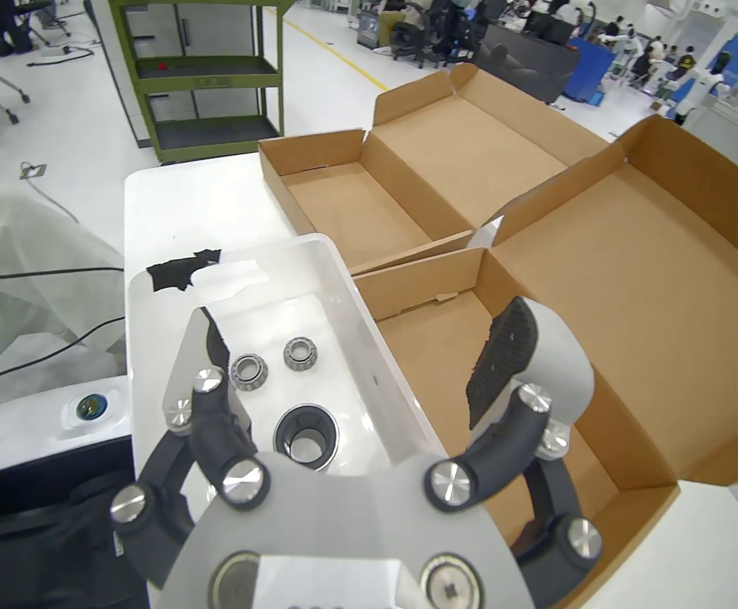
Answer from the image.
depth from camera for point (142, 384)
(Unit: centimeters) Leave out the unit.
19.9

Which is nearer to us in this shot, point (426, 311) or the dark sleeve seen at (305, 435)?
dark sleeve seen at (305, 435)

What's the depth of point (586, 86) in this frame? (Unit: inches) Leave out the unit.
119.5

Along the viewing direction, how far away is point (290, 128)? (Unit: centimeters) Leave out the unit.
178.3

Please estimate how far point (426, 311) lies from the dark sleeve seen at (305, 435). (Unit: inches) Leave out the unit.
8.3

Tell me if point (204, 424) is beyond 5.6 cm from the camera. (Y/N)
Y

